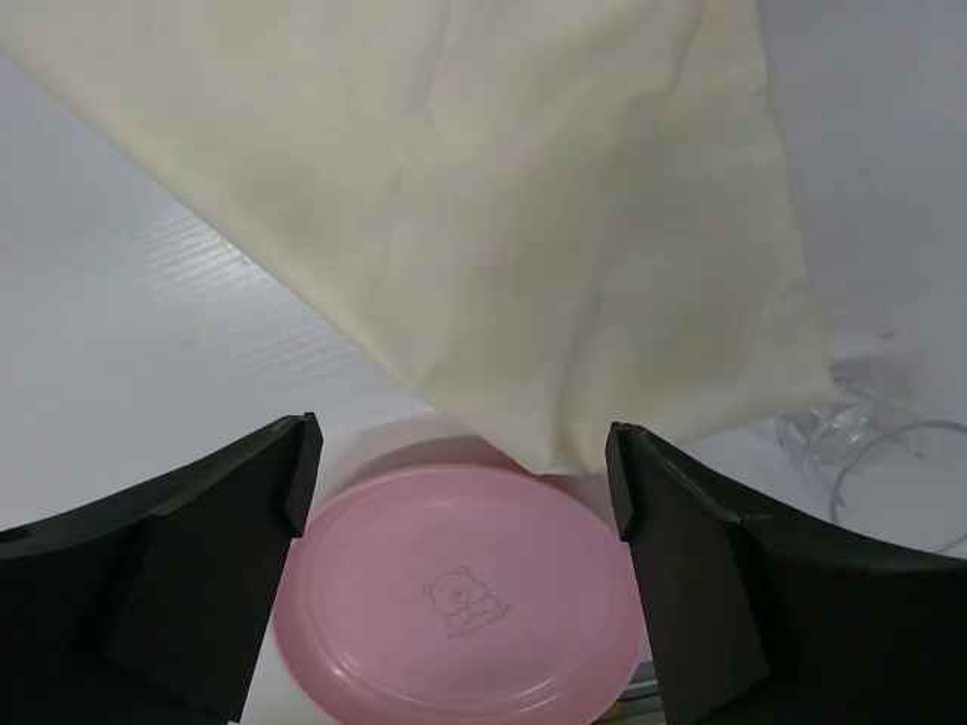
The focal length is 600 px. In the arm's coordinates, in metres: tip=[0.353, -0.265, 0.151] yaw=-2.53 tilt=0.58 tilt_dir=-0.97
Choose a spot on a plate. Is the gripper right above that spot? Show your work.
Plate: pixel (451, 595)
Where the gripper would land: (469, 322)
Error right in the picture ≈ -0.010 m
Error up in the picture ≈ -0.163 m
Picture right, in the arm's axes = (cos(yaw), sin(yaw)) = (cos(-2.53), sin(-2.53)) = (-0.819, -0.574)
Picture up, in the arm's axes = (-sin(yaw), cos(yaw)) = (0.574, -0.819)
Move = error right * picture right + error up * picture up = -0.010 * (-0.819, -0.574) + (-0.163) * (0.574, -0.819) = (-0.085, 0.139) m
New position = tip + move = (0.353, -0.265) + (-0.085, 0.139) = (0.268, -0.126) m
Length of the move = sqrt((-0.085)^2 + 0.139^2) = 0.163 m
Lined up (within 0.02 m)? 0.163 >= 0.02, so no
